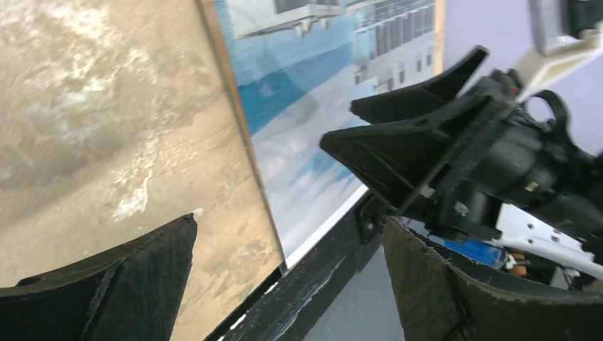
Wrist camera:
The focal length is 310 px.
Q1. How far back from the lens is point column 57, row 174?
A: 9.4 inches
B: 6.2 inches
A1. B

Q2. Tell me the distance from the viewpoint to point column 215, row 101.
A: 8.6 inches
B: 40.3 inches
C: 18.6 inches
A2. A

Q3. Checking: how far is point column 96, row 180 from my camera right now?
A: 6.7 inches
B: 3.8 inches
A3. A

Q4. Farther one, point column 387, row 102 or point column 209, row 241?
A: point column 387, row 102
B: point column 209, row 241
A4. A

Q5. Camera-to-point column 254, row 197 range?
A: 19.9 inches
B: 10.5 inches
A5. B

